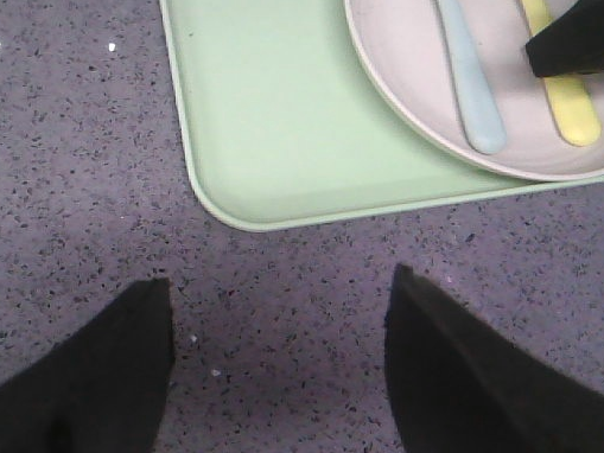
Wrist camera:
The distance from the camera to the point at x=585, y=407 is 7.3cm.
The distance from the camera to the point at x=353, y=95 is 31.7cm.
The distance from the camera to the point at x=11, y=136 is 27.1cm.
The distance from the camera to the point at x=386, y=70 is 31.7cm.
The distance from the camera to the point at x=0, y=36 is 28.6cm.
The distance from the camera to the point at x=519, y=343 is 29.6cm.
